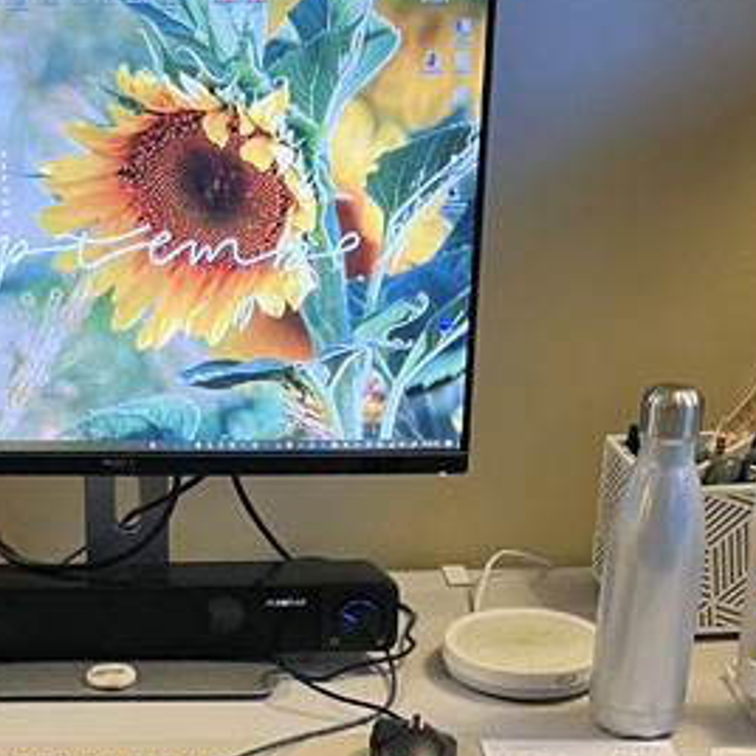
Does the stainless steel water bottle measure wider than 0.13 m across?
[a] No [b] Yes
[a]
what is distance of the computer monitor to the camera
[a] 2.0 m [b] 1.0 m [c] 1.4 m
[a]
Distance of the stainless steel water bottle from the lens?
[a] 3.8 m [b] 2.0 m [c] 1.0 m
[b]
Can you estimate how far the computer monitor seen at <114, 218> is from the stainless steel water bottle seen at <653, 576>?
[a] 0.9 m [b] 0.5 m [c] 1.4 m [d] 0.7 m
[b]
